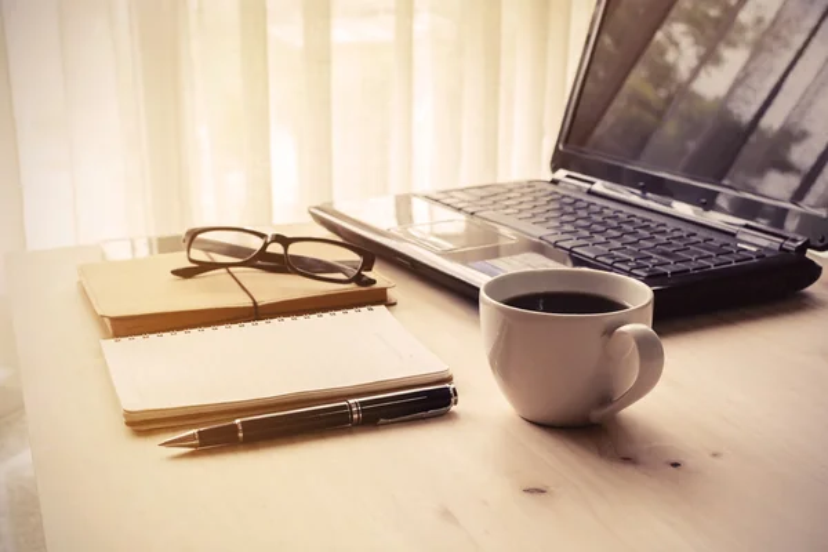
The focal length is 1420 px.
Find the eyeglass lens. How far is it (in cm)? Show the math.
Position in the image: (324, 260)
Edge pixels: (271, 246), (360, 267)
Span in pixels = sqrt((360 - 271)^2 + (267 - 246)^2) = 91 px
Real span: about 5.7 cm
Depth = focal length * real span / span in pixels = 1420 * 5.7 / 91 = 88.9 cm
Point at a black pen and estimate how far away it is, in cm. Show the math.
Position in the image: (324, 417)
Edge pixels: (159, 445), (454, 398)
Span in pixels = sqrt((454 - 159)^2 + (445 - 398)^2) = 299 px
Real span: about 14.5 cm
Depth = focal length * real span / span in pixels = 1420 * 14.5 / 299 = 68.9 cm
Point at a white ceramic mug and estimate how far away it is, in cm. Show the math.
Position in the image: (570, 347)
Edge pixels: (480, 326), (663, 365)
Span in pixels = sqrt((663 - 480)^2 + (365 - 326)^2) = 187 px
Real span: about 8.9 cm
Depth = focal length * real span / span in pixels = 1420 * 8.9 / 187 = 67.6 cm
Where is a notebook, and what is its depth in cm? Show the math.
Position in the image: (264, 367)
Edge pixels: (112, 381), (429, 351)
Span in pixels = sqrt((429 - 112)^2 + (381 - 351)^2) = 318 px
Real span: about 16.5 cm
Depth = focal length * real span / span in pixels = 1420 * 16.5 / 318 = 73.7 cm
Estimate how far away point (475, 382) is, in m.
0.74
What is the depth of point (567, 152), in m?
1.07
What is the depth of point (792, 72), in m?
0.89
